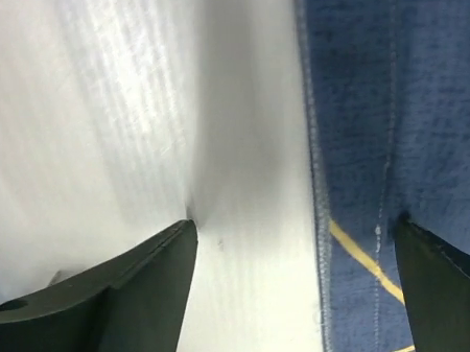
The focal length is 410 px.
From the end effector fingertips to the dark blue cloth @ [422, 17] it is eight centimetres.
